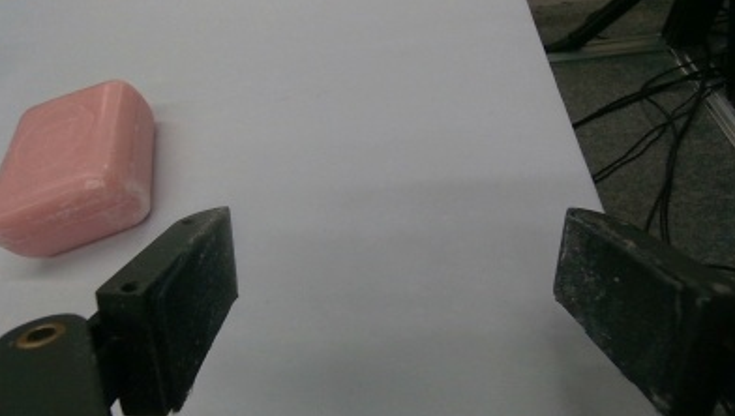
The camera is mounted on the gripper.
The distance from the camera to the soap bar located at column 72, row 169 is 14.9 centimeters.
The point at column 574, row 338 sits 10.9 centimeters from the camera.
The range from the camera to the point at column 246, row 351 is 12.3 centimeters.
From the lens, the point at column 300, row 360 is about 11.9 centimeters away.
How much farther the point at column 621, row 89 is than the point at column 169, row 55 from the camera: 81.0 centimeters.
The real-world distance between the soap bar located at column 72, row 169 and the point at column 621, row 89 is approximately 122.9 centimeters.
Seen from the camera, the point at column 450, row 263 lies at a depth of 12.8 centimeters.
